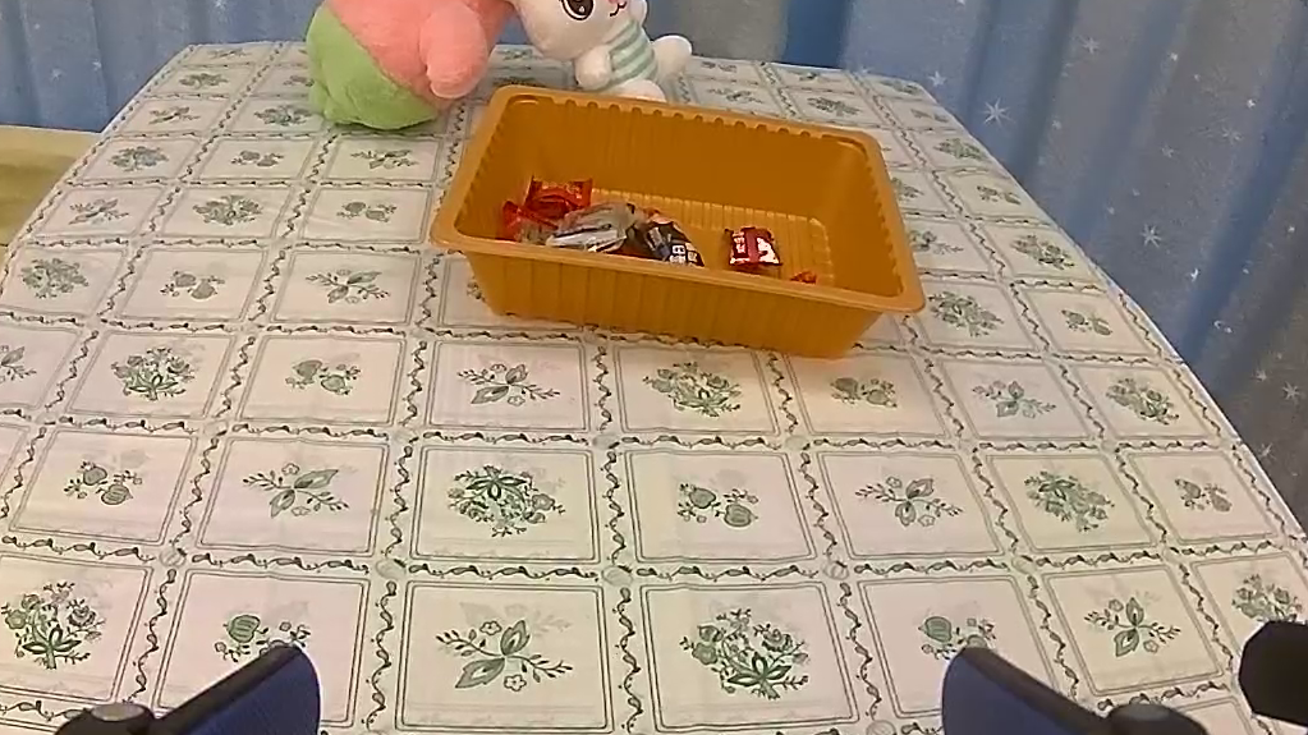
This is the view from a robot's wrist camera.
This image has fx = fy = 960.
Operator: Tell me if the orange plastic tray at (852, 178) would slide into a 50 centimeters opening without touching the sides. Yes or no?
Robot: Yes
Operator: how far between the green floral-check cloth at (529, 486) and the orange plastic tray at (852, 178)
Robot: 33.8 centimeters or so.
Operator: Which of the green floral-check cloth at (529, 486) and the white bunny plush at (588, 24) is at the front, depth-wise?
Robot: The green floral-check cloth, it seems.
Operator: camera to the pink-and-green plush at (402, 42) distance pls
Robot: Estimated at 65.7 centimeters.
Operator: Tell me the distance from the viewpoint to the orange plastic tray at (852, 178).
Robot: That's 63.6 centimeters.
